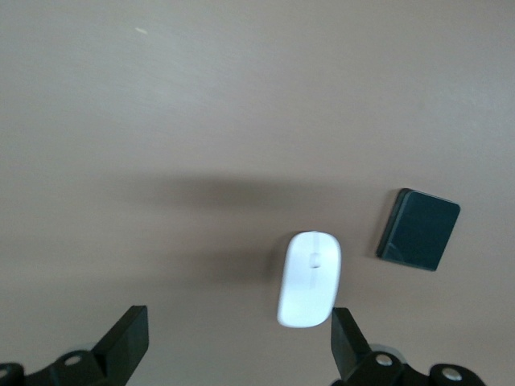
**Could you tell me whether the white mouse located at (314, 253) would fit into a gap 100 mm wide? Write 1 for yes and 0 for no.**
1

**I'd like the distance from the camera to the white mouse located at (314, 253). Tell me briefly.**
329 mm or so.

